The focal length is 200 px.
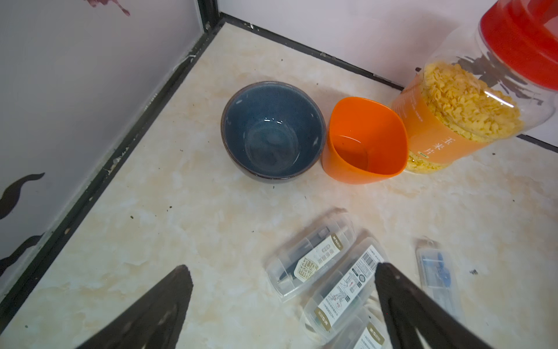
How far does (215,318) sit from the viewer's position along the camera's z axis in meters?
0.225

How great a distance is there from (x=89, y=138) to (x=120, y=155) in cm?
4.0

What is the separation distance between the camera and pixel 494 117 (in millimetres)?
216

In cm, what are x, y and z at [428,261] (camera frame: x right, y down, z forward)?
(21.1, 12.7, 28.1)

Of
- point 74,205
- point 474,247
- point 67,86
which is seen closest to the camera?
point 67,86

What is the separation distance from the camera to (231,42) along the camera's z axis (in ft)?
1.278

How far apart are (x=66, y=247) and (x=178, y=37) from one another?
358 millimetres

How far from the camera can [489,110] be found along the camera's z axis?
8.49 inches

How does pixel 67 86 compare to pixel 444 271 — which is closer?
pixel 67 86

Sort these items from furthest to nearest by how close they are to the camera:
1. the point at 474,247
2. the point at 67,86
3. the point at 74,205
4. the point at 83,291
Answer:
the point at 474,247
the point at 74,205
the point at 67,86
the point at 83,291

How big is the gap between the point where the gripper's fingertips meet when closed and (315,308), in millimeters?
174

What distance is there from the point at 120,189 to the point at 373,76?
1.639 ft

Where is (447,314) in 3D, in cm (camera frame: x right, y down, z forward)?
(5.7, 4.7, 6.7)

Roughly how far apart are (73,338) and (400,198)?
17.34 inches

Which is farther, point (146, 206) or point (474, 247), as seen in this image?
point (474, 247)

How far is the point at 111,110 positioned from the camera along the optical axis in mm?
297

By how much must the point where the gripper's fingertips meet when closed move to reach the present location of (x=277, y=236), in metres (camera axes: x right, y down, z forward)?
(-0.005, 0.038, 0.173)

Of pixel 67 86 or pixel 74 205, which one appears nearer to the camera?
pixel 67 86

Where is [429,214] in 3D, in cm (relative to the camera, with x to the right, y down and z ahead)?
(23.7, 7.1, 31.4)

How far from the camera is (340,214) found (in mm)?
285

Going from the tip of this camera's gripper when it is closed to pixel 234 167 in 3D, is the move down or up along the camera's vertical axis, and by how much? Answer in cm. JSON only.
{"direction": "up", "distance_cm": 5.0}

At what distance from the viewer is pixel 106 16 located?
253 millimetres

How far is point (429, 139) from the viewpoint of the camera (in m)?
0.266

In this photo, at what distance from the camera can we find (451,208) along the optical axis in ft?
1.060

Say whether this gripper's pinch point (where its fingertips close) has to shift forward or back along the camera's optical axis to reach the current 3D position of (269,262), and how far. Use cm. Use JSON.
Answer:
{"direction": "forward", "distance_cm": 16.0}

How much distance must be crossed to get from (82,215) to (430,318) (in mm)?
348

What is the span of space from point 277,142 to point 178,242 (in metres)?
0.187
